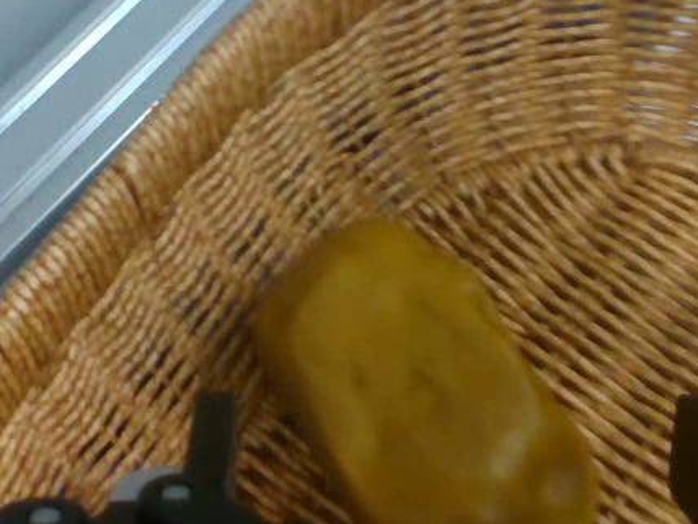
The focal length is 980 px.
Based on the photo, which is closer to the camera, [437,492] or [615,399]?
[437,492]

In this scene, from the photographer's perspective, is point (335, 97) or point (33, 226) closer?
point (335, 97)

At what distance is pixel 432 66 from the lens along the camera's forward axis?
0.907ft

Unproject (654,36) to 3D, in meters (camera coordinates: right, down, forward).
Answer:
(0.086, -0.064, 0.284)

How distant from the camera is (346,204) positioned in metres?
0.28

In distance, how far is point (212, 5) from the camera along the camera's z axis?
375 millimetres

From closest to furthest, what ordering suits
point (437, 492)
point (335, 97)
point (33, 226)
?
point (437, 492), point (335, 97), point (33, 226)

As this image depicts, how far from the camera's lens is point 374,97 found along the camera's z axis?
27.2 cm

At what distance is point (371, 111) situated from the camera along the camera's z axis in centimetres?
27.4

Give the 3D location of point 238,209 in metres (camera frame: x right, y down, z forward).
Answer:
(-0.028, -0.014, 0.253)

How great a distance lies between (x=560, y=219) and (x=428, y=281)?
0.07 meters

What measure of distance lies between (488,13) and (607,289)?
0.271 ft

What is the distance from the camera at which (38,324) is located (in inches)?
8.25

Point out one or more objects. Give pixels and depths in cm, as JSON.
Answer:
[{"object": "potato", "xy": [426, 399], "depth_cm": 22.1}, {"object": "basket", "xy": [93, 343], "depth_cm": 22.7}]

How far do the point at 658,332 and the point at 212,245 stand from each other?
122 mm

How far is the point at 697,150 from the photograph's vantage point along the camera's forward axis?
29.2 centimetres

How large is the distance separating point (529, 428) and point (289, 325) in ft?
0.19

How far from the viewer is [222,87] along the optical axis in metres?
0.23
